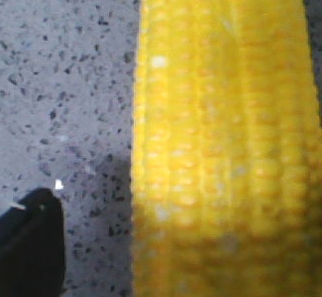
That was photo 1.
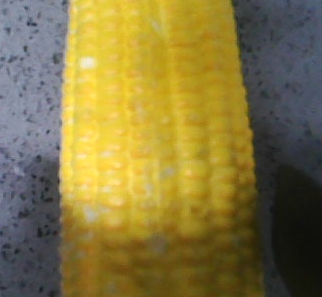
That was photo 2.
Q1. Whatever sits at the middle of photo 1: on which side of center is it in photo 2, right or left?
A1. Left.

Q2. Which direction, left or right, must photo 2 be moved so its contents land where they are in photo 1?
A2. Right.

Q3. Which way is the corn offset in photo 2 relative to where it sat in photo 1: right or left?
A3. Left.

